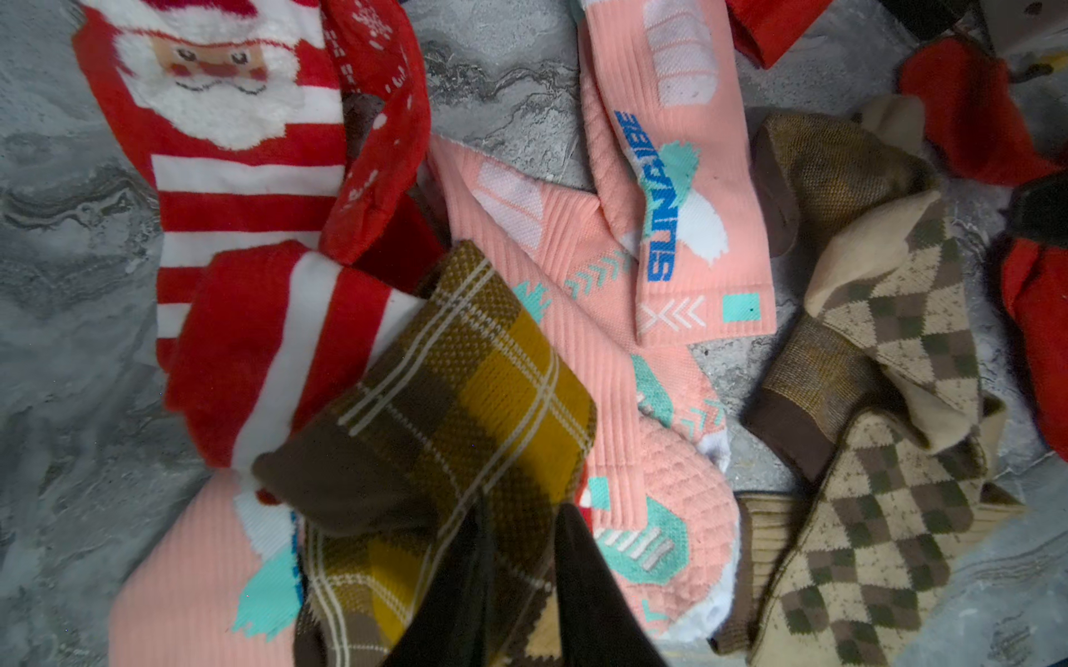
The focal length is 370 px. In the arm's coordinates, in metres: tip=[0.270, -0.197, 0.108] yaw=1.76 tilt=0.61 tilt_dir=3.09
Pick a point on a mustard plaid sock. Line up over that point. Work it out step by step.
Mustard plaid sock: at (463, 370)
Where the gripper would land: (527, 527)
Error right in the image ~ -0.017 m
Error up in the image ~ 0.038 m
Image right, in the arm's axes = (cos(yaw), sin(yaw)) = (cos(1.76), sin(1.76)) = (-0.188, 0.982)
Image up, in the arm's axes = (-sin(yaw), cos(yaw)) = (-0.982, -0.188)
Move = error right * image right + error up * image up = -0.017 * (-0.188, 0.982) + 0.038 * (-0.982, -0.188) = (-0.034, -0.024) m
Goal = tip + move = (0.270, -0.197) + (-0.034, -0.024) = (0.236, -0.221) m
Length of the move = sqrt((-0.034)**2 + (-0.024)**2) = 0.042 m
Lined up before the move (within 0.02 m)? 0.042 >= 0.02, so no
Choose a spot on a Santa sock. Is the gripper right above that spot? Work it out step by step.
Santa sock: at (220, 114)
Where the gripper would land: (527, 527)
Error right in the image ~ -0.118 m
Error up in the image ~ 0.135 m
Image right, in the arm's axes = (cos(yaw), sin(yaw)) = (cos(1.76), sin(1.76)) = (-0.188, 0.982)
Image up, in the arm's axes = (-sin(yaw), cos(yaw)) = (-0.982, -0.188)
Move = error right * image right + error up * image up = -0.118 * (-0.188, 0.982) + 0.135 * (-0.982, -0.188) = (-0.110, -0.141) m
Goal = tip + move = (0.270, -0.197) + (-0.110, -0.141) = (0.160, -0.338) m
Length of the move = sqrt((-0.110)**2 + (-0.141)**2) = 0.179 m
Lined up (within 0.02 m)? 0.179 >= 0.02, so no
